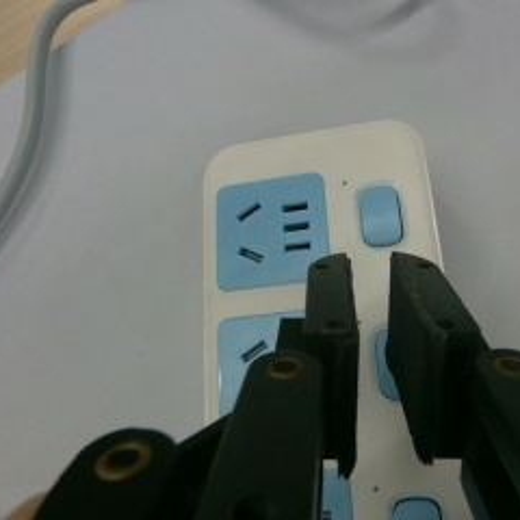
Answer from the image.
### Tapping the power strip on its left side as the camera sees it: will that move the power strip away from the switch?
no

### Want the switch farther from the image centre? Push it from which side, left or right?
left

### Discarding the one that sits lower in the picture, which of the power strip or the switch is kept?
the switch

